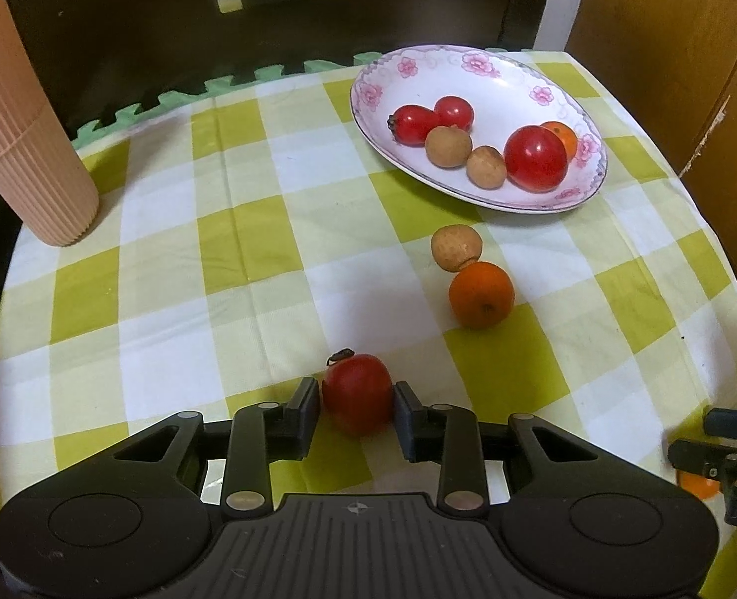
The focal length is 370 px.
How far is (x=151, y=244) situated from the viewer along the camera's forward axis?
0.201 meters

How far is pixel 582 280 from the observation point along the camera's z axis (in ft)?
0.674

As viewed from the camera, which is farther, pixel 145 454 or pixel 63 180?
pixel 63 180

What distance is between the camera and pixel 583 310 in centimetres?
19.7

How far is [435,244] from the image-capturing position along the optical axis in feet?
0.635

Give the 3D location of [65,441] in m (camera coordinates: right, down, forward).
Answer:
(-0.165, 0.077, 0.141)

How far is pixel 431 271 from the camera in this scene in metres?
0.203

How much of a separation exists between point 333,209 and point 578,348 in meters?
0.166

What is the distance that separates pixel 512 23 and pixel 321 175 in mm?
287

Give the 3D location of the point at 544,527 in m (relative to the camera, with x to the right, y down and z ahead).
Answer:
(0.031, 0.039, 0.050)

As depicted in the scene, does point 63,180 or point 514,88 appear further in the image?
point 514,88

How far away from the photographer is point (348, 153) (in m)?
0.240

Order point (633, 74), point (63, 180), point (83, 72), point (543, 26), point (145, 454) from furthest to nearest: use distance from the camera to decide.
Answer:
point (543, 26)
point (633, 74)
point (83, 72)
point (63, 180)
point (145, 454)

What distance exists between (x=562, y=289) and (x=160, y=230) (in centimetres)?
25.1

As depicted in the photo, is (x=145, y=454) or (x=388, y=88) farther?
(x=388, y=88)

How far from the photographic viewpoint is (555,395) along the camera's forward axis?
17.5 cm

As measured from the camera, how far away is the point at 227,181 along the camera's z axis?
0.224 m

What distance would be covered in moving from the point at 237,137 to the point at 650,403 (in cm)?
33.3

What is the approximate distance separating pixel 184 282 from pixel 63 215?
0.344 ft

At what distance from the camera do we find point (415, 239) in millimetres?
212

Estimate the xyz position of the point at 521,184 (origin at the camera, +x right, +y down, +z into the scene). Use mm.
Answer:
(97, -73, 214)

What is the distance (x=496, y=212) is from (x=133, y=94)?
1.088 feet

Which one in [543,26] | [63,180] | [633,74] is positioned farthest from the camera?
[543,26]
